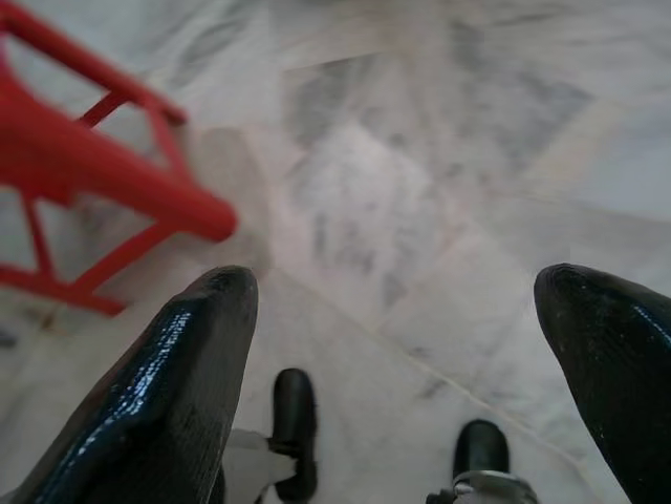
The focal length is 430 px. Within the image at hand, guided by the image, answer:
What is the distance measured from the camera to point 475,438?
1.930 feet

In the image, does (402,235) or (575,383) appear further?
(402,235)

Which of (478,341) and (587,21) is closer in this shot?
(478,341)

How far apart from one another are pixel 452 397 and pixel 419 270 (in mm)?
197

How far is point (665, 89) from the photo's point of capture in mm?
820

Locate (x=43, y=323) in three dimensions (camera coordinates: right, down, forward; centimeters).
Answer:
(-63.3, 16.9, 93.9)

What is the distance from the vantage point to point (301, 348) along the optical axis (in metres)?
0.718

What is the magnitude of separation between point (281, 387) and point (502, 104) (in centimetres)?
63.9

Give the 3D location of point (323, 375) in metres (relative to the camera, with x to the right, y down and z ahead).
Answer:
(-0.014, 0.208, 0.693)

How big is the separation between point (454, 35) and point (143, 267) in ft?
2.552

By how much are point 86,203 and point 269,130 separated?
0.465m

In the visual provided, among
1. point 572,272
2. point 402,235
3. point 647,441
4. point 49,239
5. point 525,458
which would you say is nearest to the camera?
point 647,441

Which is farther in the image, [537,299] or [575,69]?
[575,69]

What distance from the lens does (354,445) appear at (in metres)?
0.651

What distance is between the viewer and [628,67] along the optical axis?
2.756 feet

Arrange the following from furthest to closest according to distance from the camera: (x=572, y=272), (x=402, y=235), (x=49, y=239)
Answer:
(x=49, y=239) > (x=402, y=235) > (x=572, y=272)

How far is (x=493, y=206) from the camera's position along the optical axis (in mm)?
685

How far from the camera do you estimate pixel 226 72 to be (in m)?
0.920

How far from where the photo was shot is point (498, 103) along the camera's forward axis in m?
0.789

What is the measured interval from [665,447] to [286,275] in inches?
27.95

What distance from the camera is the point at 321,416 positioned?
2.224 feet

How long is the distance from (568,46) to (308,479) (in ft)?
3.027

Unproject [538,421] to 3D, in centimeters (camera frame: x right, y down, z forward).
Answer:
(28.6, 24.2, 58.8)
